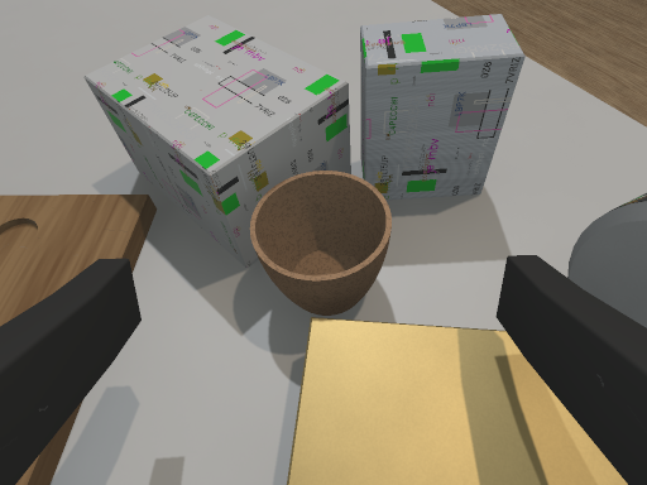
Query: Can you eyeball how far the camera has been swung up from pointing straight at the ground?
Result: 37°
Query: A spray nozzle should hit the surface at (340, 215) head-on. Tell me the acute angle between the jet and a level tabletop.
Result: 12°
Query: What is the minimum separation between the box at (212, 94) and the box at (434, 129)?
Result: 6 mm
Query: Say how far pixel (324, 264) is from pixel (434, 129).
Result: 76 mm
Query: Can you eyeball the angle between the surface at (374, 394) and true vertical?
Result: 90°
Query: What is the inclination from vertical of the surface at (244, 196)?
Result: 0°
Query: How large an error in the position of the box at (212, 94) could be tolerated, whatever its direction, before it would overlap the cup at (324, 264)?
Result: 6 mm
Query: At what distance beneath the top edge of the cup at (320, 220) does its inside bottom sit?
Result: 41 mm
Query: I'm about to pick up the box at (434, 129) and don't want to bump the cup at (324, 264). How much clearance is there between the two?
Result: 24 mm
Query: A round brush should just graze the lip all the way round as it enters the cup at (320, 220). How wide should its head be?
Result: 49 mm
